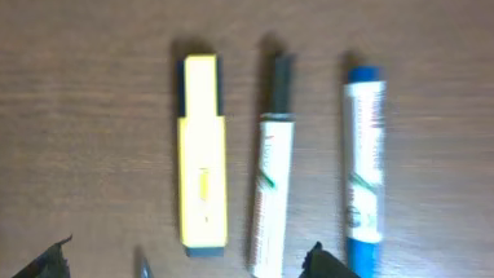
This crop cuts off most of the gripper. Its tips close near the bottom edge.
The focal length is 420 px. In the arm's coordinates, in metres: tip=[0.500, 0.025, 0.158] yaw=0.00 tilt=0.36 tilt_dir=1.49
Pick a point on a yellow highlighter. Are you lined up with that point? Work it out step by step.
Yellow highlighter: pixel (202, 180)
Where the gripper would land: (182, 159)
Error right in the picture ≈ 0.011 m
Error up in the picture ≈ -0.012 m
Picture right, in the arm's axes = (cos(yaw), sin(yaw)) = (cos(0.00), sin(0.00)) = (1.000, 0.000)
Picture up, in the arm's axes = (-sin(yaw), cos(yaw)) = (0.000, 1.000)
Move = error right × picture right + error up × picture up = 0.011 × (1.000, 0.000) + (-0.012) × (0.000, 1.000) = (0.011, -0.012) m
Goal = tip + move = (0.500, 0.025) + (0.011, -0.012) = (0.511, 0.013) m
Distance to move = √(0.011² + (-0.012)²) = 0.016 m
Lined up (within 0.02 m)? 0.016 < 0.02, so yes
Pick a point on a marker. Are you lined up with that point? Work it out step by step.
Marker: pixel (364, 118)
Where the gripper would land: (182, 159)
Error right in the picture ≈ 0.103 m
Error up in the picture ≈ 0.024 m
Picture right, in the arm's axes = (cos(yaw), sin(yaw)) = (cos(0.00), sin(0.00)) = (1.000, 0.000)
Picture up, in the arm's axes = (-sin(yaw), cos(yaw)) = (0.000, 1.000)
Move = error right × picture right + error up × picture up = 0.103 × (1.000, 0.000) + 0.024 × (0.000, 1.000) = (0.103, 0.024) m
Goal = tip + move = (0.500, 0.025) + (0.103, 0.024) = (0.603, 0.049) m
Distance to move = √(0.103² + 0.024²) = 0.106 m
Lined up (within 0.02 m)? 0.106 ≥ 0.02, so no
